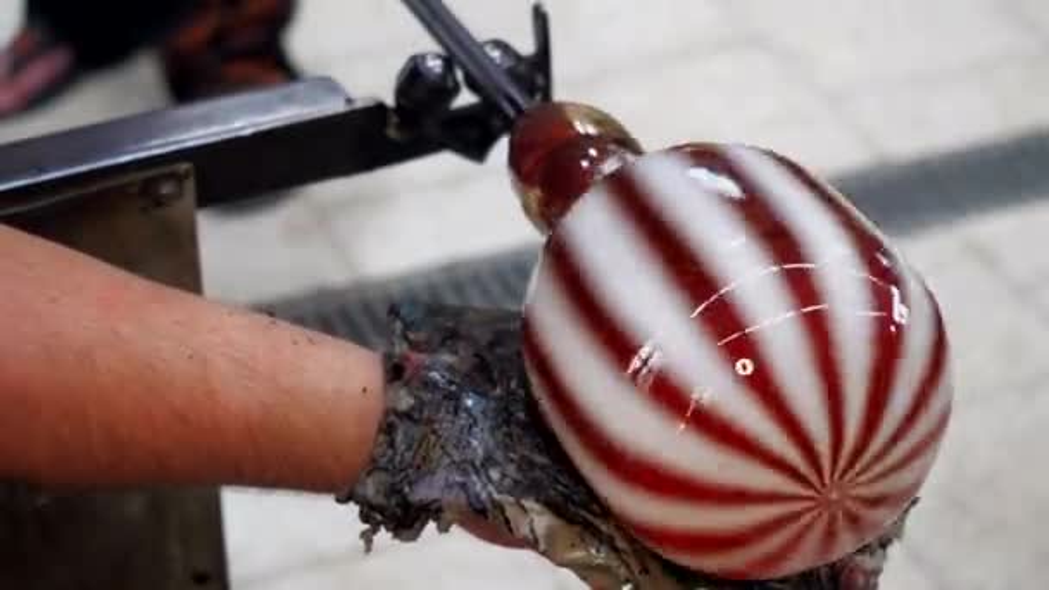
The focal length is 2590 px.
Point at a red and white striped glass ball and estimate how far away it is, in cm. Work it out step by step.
Pixel: (735, 361)
Endpoints: (590, 188), (884, 530)
Size in pixels = √((884 - 590)² + (530 - 188)²) = 451 px
Actual size ≈ 18.0 cm
Distance = focal length · actual size / size in pixels = 2590 · 18.0 / 451 = 103.4 cm
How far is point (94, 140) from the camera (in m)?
1.382
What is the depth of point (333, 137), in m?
1.479
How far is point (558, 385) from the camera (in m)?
1.072
